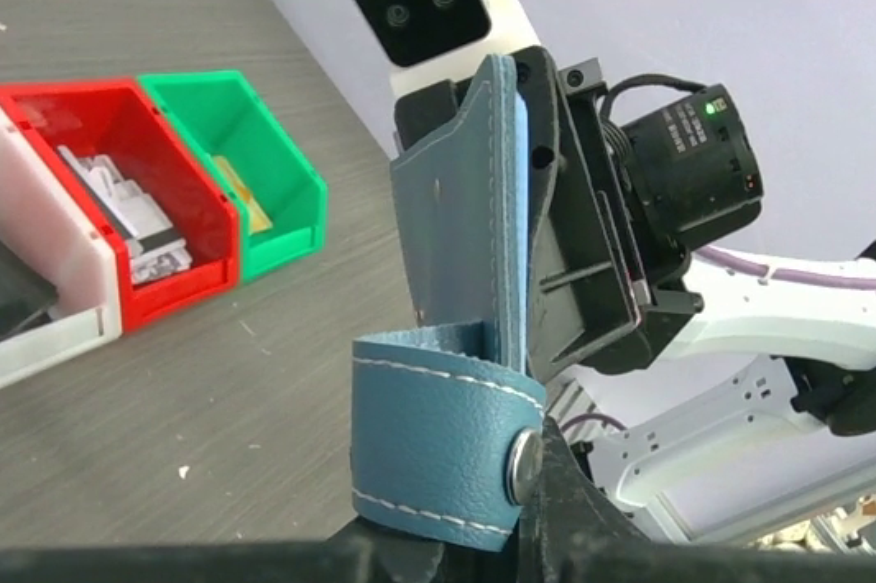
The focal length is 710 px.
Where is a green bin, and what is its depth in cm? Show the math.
Pixel: (207, 102)
Opposite edges: (200, 72), (297, 257)
Size in the image = √((297 − 200)² + (257 − 72)²) = 209 px
Real size ≈ 18.4 cm
Depth = focal length × real size ÷ size in the image = 710 × 18.4 ÷ 209 = 62.5 cm
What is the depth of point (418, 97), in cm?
24.0
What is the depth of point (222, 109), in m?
0.673
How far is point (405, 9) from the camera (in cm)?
24.3
